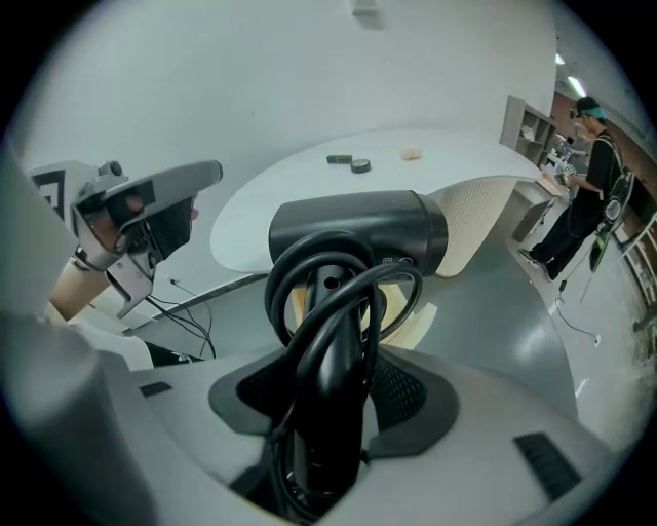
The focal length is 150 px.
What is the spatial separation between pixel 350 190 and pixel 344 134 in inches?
19.09

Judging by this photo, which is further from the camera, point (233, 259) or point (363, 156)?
point (363, 156)

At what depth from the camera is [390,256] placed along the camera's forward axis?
0.114 meters

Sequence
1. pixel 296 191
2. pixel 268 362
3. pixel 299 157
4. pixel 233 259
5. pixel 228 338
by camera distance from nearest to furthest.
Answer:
pixel 268 362
pixel 233 259
pixel 296 191
pixel 299 157
pixel 228 338

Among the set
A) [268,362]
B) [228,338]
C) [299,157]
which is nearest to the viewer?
[268,362]

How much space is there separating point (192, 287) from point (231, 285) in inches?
15.82

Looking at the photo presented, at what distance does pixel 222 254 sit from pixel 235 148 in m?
0.526

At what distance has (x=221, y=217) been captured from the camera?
15.91 inches

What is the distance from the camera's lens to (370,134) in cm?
52.8

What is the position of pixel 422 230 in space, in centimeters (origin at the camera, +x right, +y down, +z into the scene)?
(7.1, -2.7, 10.9)

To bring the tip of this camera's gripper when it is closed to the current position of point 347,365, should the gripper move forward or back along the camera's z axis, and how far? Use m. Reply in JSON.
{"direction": "back", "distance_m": 0.024}

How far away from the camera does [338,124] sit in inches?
20.26

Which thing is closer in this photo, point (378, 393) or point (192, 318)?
point (378, 393)

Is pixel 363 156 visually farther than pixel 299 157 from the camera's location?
No

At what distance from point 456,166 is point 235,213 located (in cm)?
60.4

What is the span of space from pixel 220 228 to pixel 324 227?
0.398 meters

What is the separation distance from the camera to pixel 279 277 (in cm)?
9.6

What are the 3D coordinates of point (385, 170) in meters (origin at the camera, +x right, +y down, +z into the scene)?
(0.128, -0.228, 0.323)

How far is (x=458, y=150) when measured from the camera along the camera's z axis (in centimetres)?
34.2

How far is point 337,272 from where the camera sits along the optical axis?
103 mm

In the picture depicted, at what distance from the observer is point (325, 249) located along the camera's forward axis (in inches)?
3.89

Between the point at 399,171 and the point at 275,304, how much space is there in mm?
381

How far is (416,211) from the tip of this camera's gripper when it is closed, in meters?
0.122

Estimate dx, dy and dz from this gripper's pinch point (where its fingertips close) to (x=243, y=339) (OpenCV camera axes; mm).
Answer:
(-664, 512, 916)

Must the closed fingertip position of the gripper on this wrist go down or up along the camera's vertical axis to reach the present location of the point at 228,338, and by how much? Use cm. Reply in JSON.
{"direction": "down", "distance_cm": 53.9}

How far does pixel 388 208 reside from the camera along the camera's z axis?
0.113 metres

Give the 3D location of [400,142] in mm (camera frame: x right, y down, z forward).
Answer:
(239, -426, 423)
